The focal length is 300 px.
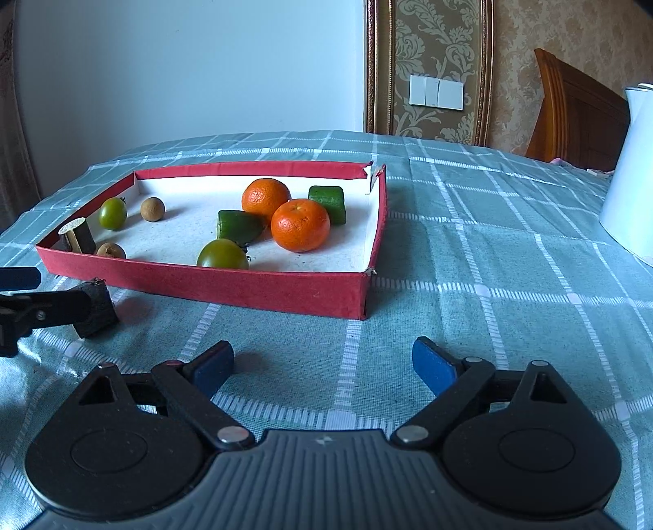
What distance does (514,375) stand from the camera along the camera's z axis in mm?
79

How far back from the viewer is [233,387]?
0.459ft

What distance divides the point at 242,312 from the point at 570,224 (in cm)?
38.1

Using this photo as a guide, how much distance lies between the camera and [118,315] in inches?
6.99

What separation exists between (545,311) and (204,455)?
0.22m

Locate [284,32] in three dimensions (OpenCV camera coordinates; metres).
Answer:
(-0.109, -0.663, 0.648)

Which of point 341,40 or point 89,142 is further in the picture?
point 89,142

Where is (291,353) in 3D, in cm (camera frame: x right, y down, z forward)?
(-1.8, 4.4, 15.9)

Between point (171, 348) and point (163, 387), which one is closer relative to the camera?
point (163, 387)

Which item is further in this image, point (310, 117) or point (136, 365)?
point (310, 117)

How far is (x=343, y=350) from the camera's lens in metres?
0.16

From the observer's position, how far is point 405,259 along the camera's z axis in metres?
0.23

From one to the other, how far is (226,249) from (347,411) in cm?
12.0

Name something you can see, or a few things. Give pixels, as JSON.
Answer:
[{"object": "kettle", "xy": [631, 171]}]

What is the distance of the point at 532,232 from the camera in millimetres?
264

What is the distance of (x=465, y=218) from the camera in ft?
0.93

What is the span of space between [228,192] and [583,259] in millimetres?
390

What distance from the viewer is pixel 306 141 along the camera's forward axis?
52.5 cm
